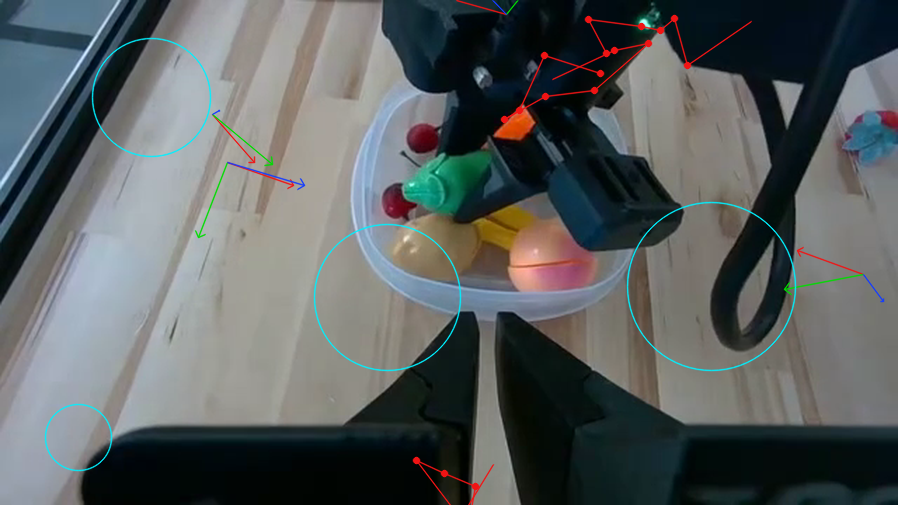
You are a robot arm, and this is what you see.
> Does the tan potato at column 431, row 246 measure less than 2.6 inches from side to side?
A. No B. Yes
B
